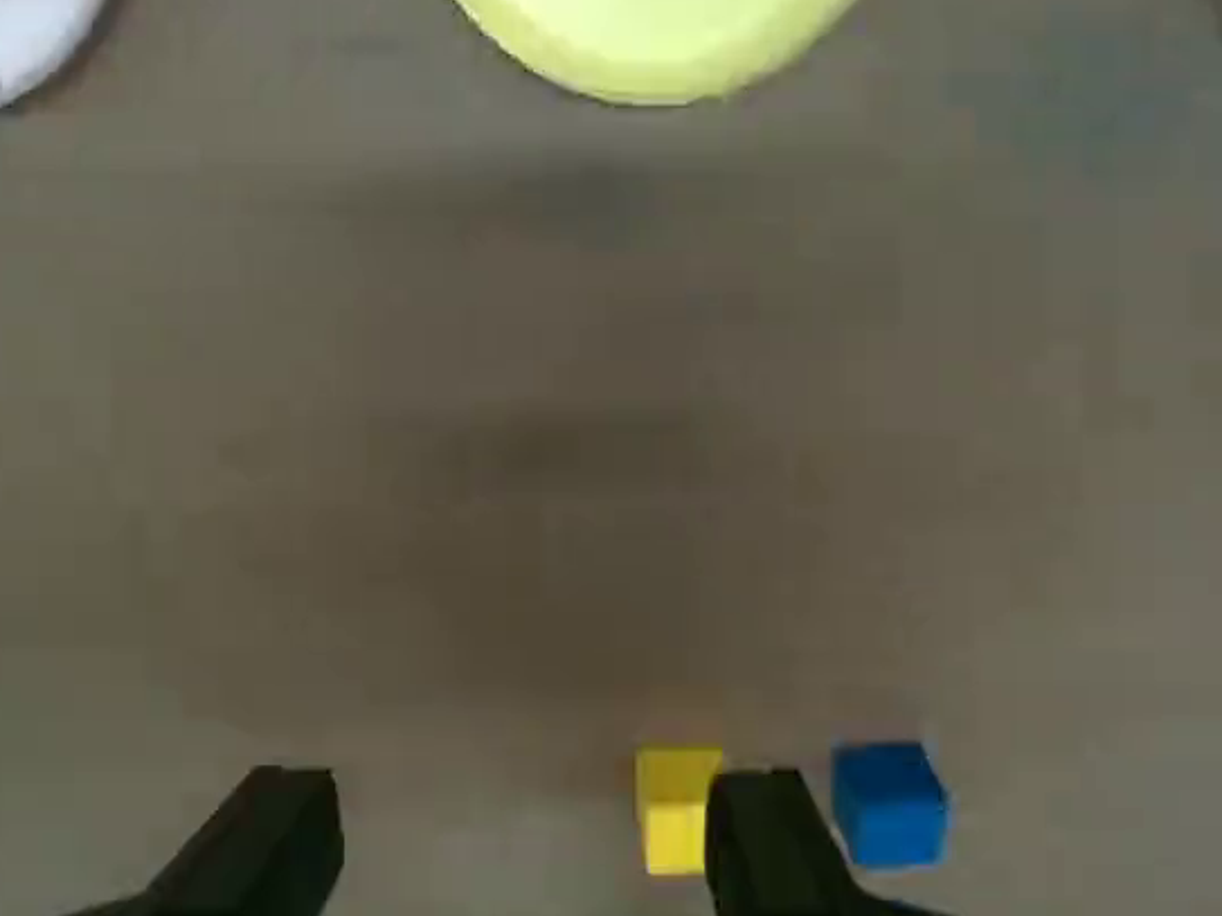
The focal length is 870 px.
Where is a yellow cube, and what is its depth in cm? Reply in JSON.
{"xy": [676, 775], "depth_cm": 48.5}
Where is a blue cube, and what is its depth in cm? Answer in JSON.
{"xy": [890, 797], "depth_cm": 47.7}
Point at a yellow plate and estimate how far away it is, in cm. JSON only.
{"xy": [620, 32], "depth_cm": 33.2}
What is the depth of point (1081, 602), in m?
0.47
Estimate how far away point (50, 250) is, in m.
0.36
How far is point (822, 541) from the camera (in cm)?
44.5
